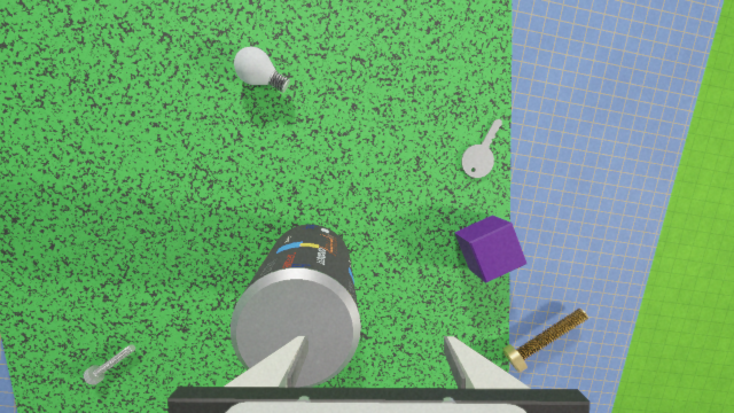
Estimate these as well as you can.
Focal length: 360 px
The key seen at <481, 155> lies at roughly 29.8 cm from the camera.
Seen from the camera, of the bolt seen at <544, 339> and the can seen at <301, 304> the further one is the bolt.
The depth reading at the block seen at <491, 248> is 27.5 cm.
